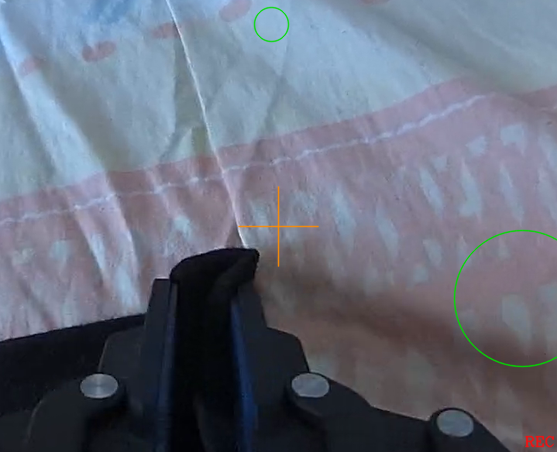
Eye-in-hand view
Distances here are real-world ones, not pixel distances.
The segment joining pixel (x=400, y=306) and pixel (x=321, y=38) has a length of 10.6 cm.
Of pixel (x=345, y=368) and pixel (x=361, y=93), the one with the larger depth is pixel (x=361, y=93).
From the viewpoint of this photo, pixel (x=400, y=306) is 12.7 cm away.
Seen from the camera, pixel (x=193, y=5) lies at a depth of 18.8 cm.
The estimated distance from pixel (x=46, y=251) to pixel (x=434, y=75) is 14.6 cm.
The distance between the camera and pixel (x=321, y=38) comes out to 17.4 cm.
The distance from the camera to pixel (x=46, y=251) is 14.1 cm.
